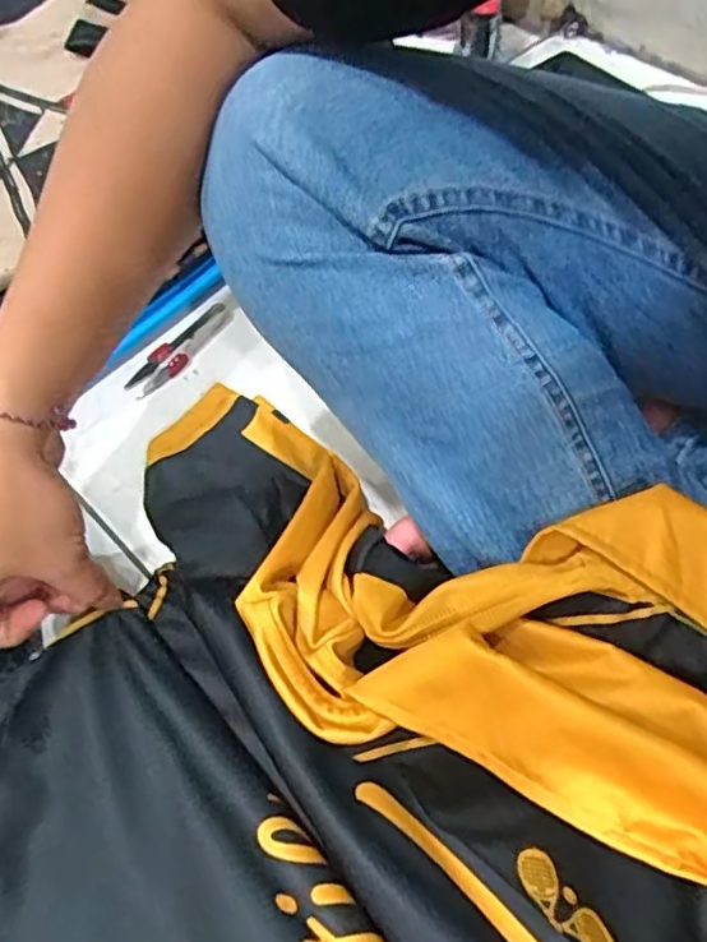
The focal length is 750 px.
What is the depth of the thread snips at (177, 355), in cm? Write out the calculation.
Opposite edges: (126, 390), (230, 312)
Physical span ≈ 9.9 cm
Span in the image = √((230 - 126)² + (390 - 312)²) = 130 px
Distance from the camera = focal length · physical span / span in the image = 750 · 9.9 / 130 = 57.1 cm
